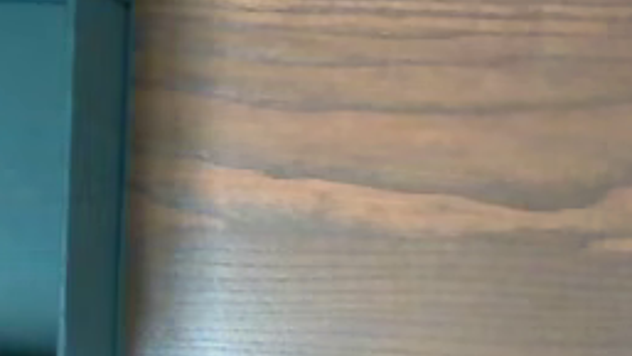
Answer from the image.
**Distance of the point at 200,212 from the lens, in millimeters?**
308 mm

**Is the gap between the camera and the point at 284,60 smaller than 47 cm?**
yes

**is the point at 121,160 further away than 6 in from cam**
yes

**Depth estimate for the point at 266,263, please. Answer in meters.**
0.311 m

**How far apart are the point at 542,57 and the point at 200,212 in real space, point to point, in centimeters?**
14.0 cm

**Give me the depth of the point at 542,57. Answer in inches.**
12.2 in

